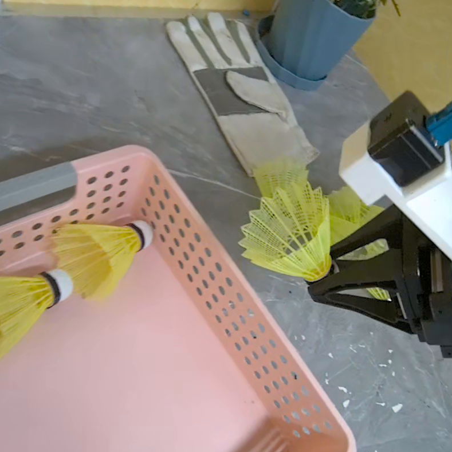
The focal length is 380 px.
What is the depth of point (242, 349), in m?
0.348
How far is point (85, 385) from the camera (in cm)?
30.2
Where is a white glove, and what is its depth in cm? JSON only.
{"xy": [251, 109], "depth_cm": 52.6}
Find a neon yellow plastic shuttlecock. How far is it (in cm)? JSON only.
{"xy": [286, 235], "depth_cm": 26.7}
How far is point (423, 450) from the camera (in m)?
0.424
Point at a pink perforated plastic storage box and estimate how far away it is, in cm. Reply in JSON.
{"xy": [168, 376], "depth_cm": 33.2}
